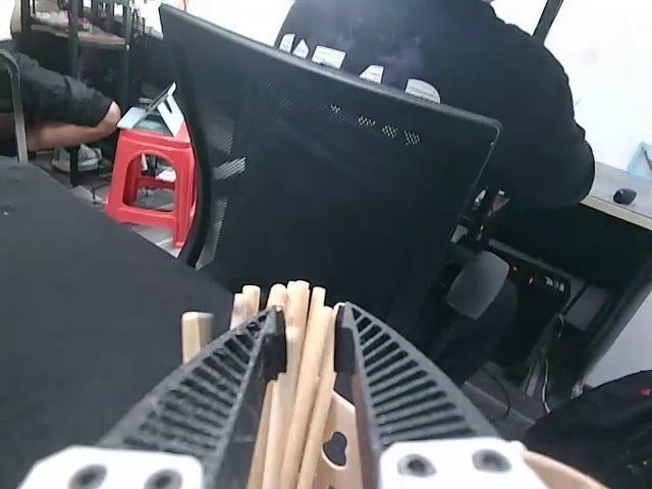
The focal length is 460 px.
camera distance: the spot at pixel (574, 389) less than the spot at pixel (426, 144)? no
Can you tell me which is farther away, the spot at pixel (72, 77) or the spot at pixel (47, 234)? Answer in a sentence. The more distant is the spot at pixel (72, 77).
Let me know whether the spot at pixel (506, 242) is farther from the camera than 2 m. no
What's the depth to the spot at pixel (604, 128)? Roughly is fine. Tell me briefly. About 1.6 m from the camera.
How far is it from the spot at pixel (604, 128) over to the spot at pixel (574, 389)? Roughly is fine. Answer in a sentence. The distance is about 0.9 m.
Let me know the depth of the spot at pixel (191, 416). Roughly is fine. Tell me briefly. 0.1 m.
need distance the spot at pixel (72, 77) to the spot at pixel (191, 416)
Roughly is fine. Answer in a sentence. It comes to 1.7 m.
